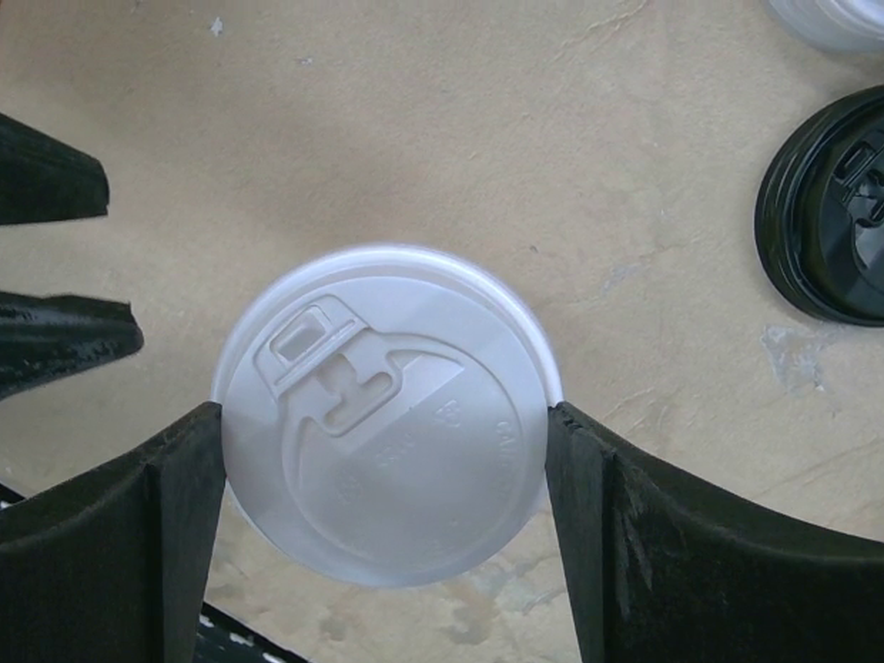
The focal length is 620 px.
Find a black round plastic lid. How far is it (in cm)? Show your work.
Location: (871, 207)
Opposite edges: (871, 89), (871, 324)
Apparent span = 324 - 89 = 235 px
Physical span ~ 8.5 cm
Depth = focal length * physical span / apparent span = 620 * 8.5 / 235 = 22.4 cm
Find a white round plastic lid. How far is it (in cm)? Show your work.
Location: (388, 385)
Opposite edges: (351, 580), (414, 247)
Apparent span = sqrt((414 - 351)**2 + (580 - 247)**2) = 339 px
Physical span ~ 8.2 cm
Depth = focal length * physical span / apparent span = 620 * 8.2 / 339 = 15.0 cm
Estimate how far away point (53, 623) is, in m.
0.07
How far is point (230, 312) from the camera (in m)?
0.27
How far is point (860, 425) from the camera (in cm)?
26.1
